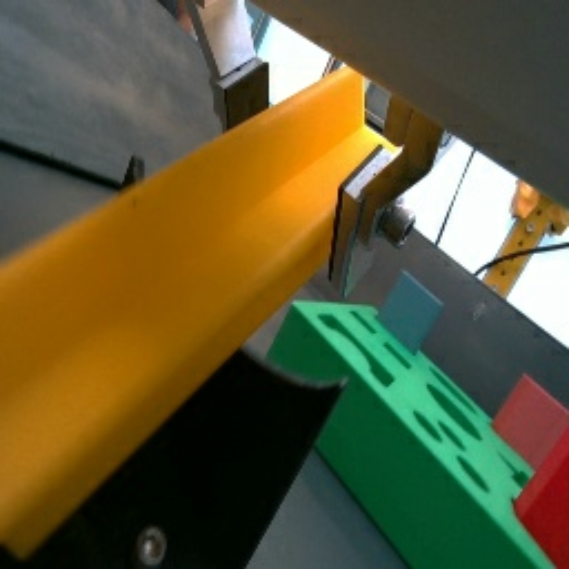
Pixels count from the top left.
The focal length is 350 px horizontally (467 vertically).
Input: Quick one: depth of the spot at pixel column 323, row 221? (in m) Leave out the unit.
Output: 0.123
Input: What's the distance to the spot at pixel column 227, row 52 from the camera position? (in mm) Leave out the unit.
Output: 128
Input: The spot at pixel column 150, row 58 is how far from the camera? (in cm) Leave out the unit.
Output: 41.7
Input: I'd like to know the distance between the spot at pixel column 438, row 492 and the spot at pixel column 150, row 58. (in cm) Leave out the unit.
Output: 44.3
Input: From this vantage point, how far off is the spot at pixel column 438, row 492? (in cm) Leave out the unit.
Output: 19.4
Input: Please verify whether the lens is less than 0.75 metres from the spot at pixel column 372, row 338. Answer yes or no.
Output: yes
